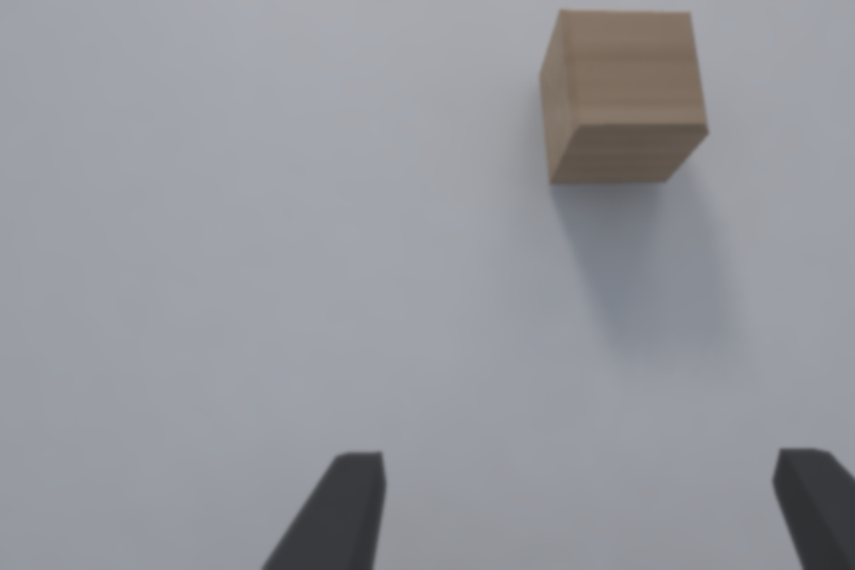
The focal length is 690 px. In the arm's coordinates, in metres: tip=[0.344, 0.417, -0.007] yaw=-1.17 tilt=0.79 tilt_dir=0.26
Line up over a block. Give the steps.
Block: at (621, 95)
Going straight down, the gripper lands at: (551, 465)
Gap right in the picture ~ 0.009 m
Gap up in the picture ~ 0.063 m
Picture right, in the arm's axes = (cos(yaw), sin(yaw)) = (cos(-1.17), sin(-1.17)) = (0.390, -0.921)
Picture up, in the arm's axes = (-sin(yaw), cos(yaw)) = (0.921, 0.390)
Move = gap right * picture right + gap up * picture up = 0.009 * (0.390, -0.921) + 0.063 * (0.921, 0.390) = (0.062, 0.016) m
New position = tip + move = (0.344, 0.417) + (0.062, 0.016) = (0.406, 0.433) m
Length of the move = sqrt(0.062**2 + 0.016**2) = 0.064 m
Lined up before the move (within 0.02 m)? 0.064 >= 0.02, so no
